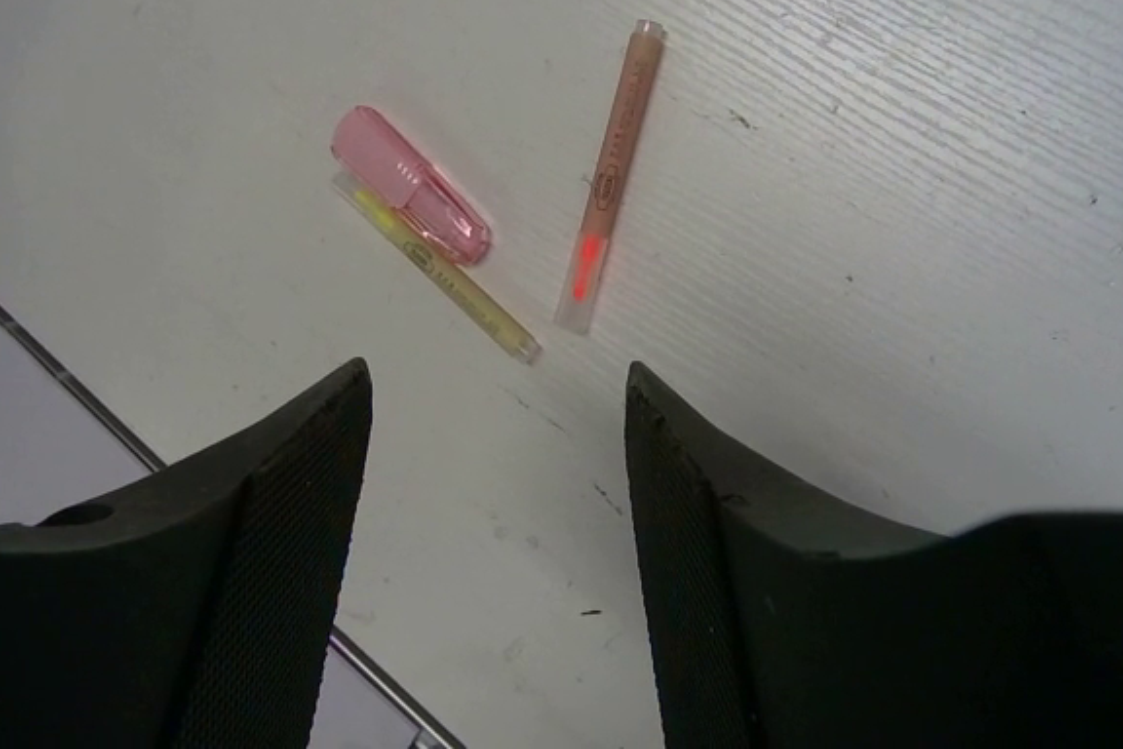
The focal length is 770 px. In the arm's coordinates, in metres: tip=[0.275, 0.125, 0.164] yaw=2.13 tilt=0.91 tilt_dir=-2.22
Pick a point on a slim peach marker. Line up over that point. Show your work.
Slim peach marker: pixel (574, 315)
Spot straight below the gripper: (678, 316)
Offset right in the image ≈ -0.041 m
Offset up in the image ≈ -0.001 m
Image right, in the arm's axes = (cos(yaw), sin(yaw)) = (cos(2.13), sin(2.13)) = (-0.531, 0.848)
Image up, in the arm's axes = (-sin(yaw), cos(yaw)) = (-0.848, -0.531)
Move = offset right * image right + offset up * image up = -0.041 * (-0.531, 0.848) + (-0.001) * (-0.848, -0.531) = (0.023, -0.034) m
Target = tip + move = (0.275, 0.125) + (0.023, -0.034) = (0.298, 0.091) m
Length of the move = sqrt(0.023^2 + (-0.034)^2) = 0.041 m
Lined up already (within 0.02 m)? 0.041 >= 0.02, so no
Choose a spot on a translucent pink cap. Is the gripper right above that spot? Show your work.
Translucent pink cap: pixel (369, 145)
Spot straight below the gripper: (678, 316)
Offset right in the image ≈ -0.132 m
Offset up in the image ≈ 0.067 m
Image right, in the arm's axes = (cos(yaw), sin(yaw)) = (cos(2.13), sin(2.13)) = (-0.531, 0.848)
Image up, in the arm's axes = (-sin(yaw), cos(yaw)) = (-0.848, -0.531)
Move = offset right * image right + offset up * image up = -0.132 * (-0.531, 0.848) + 0.067 * (-0.848, -0.531) = (0.013, -0.148) m
Target = tip + move = (0.275, 0.125) + (0.013, -0.148) = (0.288, -0.023) m
Length of the move = sqrt(0.013^2 + (-0.148)^2) = 0.149 m
Lined up (within 0.02 m)? 0.149 >= 0.02, so no
